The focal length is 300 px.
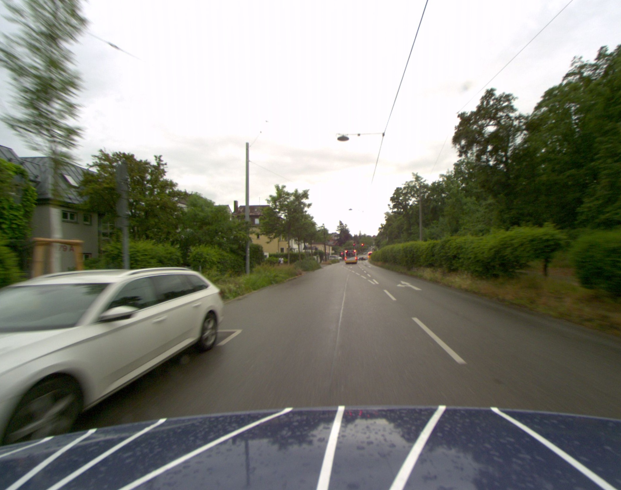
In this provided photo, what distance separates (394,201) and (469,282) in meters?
48.0

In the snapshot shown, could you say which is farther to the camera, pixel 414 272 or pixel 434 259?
pixel 414 272

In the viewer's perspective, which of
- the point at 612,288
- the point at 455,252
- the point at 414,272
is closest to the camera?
the point at 612,288

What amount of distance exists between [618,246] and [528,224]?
13.1 metres

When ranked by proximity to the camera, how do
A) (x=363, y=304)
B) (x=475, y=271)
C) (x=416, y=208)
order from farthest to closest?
(x=416, y=208)
(x=475, y=271)
(x=363, y=304)

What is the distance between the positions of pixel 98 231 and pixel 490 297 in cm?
2730

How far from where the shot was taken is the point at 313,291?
1446 cm

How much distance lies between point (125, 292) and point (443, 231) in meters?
35.1

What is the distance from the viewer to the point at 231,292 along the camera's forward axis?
12259mm

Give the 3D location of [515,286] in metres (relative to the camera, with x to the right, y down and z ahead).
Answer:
(6.78, 1.36, 9.06)

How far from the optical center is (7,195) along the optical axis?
51.0 ft

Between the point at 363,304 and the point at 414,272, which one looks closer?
the point at 363,304

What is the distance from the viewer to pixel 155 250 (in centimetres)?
1435

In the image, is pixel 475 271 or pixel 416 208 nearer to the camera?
pixel 475 271

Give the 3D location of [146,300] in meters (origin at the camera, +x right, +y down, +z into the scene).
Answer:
(-2.11, 0.74, 4.13)

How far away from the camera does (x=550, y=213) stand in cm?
2102

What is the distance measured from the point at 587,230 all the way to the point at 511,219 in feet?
13.5

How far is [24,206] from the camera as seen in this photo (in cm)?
1914

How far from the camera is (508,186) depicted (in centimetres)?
1713

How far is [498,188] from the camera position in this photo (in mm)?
17237

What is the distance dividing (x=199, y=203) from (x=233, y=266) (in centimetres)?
543

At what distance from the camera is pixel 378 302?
10.3m

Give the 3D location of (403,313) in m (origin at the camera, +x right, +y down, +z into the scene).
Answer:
(2.66, 1.95, 8.13)
